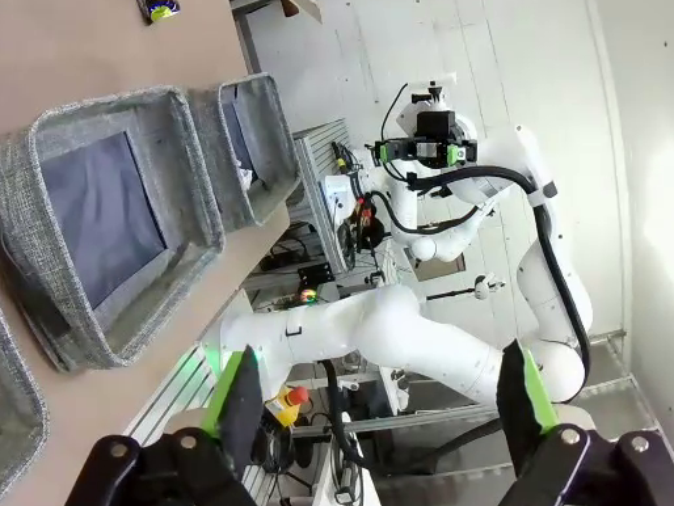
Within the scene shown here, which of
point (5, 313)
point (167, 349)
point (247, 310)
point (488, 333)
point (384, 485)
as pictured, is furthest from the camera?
point (488, 333)

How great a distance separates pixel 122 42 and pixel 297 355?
633 mm

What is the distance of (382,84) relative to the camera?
3.313 meters

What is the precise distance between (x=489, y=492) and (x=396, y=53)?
3121 millimetres

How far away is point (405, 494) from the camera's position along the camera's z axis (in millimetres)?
2918

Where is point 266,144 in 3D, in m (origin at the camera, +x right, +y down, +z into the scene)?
(-0.139, -0.213, 0.919)

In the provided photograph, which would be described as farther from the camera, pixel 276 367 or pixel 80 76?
pixel 276 367

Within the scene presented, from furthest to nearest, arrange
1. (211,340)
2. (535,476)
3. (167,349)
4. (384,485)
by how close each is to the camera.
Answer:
1. (384,485)
2. (211,340)
3. (167,349)
4. (535,476)

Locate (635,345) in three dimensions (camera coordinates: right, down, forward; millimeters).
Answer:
(2429, 779, 3318)

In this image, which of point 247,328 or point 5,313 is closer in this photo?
point 5,313

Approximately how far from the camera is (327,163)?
213.4cm

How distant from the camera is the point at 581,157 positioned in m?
3.158

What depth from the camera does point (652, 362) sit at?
298.3cm

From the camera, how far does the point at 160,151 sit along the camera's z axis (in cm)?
56.9

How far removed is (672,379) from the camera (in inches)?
103.77

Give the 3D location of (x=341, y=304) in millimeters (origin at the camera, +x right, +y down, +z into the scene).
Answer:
(9, 100, 912)

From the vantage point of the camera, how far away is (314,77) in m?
3.387

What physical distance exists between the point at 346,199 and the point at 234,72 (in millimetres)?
1173

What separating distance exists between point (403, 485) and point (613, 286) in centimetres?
225.7

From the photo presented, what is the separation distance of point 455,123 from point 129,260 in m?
0.506

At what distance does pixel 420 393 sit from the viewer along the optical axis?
10.959 feet

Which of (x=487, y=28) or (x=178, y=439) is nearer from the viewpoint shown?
(x=178, y=439)

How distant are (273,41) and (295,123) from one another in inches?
26.29
